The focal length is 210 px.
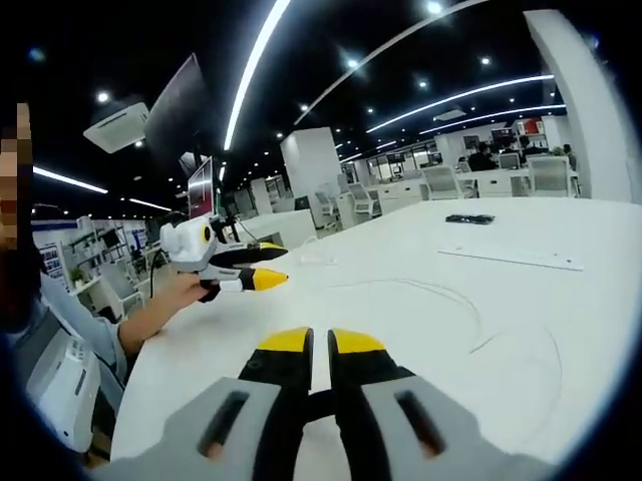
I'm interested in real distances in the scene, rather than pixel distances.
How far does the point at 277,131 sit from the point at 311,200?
1.953m

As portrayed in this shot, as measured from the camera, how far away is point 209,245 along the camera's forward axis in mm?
303

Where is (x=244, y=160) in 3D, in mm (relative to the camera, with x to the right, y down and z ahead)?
(-2054, -2130, 5258)

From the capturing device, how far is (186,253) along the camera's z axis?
27.4 cm

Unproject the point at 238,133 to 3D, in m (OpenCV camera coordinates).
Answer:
(-1.828, -2.363, 4.102)

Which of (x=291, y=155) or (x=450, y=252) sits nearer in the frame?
(x=450, y=252)

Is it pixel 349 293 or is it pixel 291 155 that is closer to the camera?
pixel 349 293

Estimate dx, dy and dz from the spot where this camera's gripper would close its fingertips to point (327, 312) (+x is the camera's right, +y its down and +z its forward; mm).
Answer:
(0, 47, 158)

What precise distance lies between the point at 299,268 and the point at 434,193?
7.404ft

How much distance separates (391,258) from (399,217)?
1.321ft

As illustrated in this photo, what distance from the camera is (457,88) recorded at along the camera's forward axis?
2.967 m

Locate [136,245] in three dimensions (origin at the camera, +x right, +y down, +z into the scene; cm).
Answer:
(-516.5, 17.1, 435.0)

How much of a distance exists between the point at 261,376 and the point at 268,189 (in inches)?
218.88

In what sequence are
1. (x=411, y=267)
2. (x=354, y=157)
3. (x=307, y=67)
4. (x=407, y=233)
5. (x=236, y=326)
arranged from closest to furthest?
1. (x=236, y=326)
2. (x=411, y=267)
3. (x=407, y=233)
4. (x=307, y=67)
5. (x=354, y=157)

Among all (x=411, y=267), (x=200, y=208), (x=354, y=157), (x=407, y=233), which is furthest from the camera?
(x=354, y=157)

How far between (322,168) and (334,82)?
2015 mm

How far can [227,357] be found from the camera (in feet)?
0.728

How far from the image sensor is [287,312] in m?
0.311

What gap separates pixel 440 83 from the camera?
2955 millimetres

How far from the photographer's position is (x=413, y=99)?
12.405 feet

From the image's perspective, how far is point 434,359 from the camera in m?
0.148

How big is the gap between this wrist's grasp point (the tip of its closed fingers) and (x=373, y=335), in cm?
10.9

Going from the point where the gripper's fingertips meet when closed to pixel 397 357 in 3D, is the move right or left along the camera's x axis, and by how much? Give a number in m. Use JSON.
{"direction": "right", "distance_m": 0.062}

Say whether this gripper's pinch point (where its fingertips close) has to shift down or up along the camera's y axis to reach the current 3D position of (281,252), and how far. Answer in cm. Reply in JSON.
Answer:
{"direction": "up", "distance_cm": 3.2}

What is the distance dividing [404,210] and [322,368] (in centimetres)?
83.8

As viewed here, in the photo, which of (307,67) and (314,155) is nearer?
(307,67)

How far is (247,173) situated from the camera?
17.432 ft
